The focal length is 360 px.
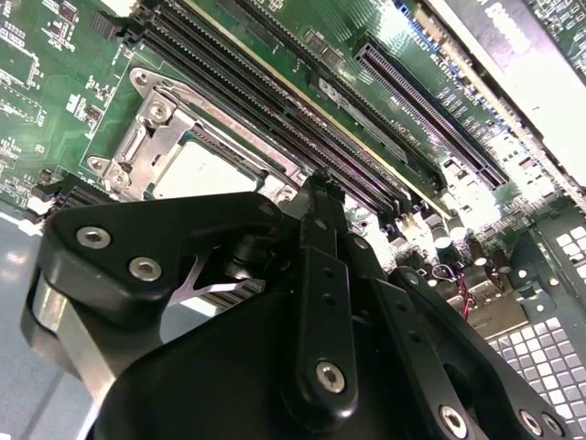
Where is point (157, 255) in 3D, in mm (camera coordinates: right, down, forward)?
(-28, 8, 76)

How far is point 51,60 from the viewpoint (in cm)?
14.7

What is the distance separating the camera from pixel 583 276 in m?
0.158

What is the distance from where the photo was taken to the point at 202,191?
0.177 m

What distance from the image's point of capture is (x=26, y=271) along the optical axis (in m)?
0.192

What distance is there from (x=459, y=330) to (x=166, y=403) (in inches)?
3.08

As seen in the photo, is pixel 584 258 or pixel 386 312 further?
pixel 584 258

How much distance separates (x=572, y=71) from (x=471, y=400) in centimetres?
7.6

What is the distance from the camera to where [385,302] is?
9.0 cm

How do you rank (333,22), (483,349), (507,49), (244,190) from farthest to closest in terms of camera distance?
(244,190) > (333,22) > (483,349) > (507,49)

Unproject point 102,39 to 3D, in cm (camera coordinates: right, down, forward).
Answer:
(-7.4, -7.0, 14.0)

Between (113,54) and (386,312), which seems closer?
(386,312)

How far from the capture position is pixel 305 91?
11.7 centimetres

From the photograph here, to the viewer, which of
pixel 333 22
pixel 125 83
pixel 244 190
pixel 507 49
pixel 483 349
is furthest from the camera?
pixel 244 190

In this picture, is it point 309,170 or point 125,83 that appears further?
point 309,170

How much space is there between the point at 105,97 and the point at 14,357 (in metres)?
0.129

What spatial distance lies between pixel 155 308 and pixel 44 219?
159 millimetres

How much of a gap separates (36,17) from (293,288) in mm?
143

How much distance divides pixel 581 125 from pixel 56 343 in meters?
0.123

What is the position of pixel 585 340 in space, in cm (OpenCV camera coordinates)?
(13.0, 5.4, 15.9)

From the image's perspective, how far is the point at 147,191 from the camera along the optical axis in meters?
0.181

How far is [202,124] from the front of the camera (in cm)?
15.6

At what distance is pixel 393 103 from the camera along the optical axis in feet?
0.490
